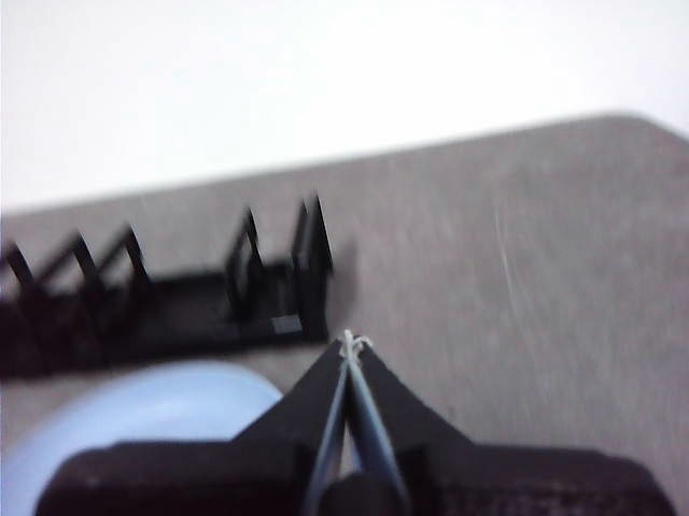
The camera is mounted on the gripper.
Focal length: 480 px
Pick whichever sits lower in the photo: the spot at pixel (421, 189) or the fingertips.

The fingertips are lower in the photo.

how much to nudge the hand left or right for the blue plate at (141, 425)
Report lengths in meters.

Estimate: 0.146m to the left.

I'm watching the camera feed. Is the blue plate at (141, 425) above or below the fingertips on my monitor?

The blue plate at (141, 425) appears below the fingertips in the photo.

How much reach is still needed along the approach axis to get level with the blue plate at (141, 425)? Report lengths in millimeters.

The blue plate at (141, 425) is 158mm ahead.

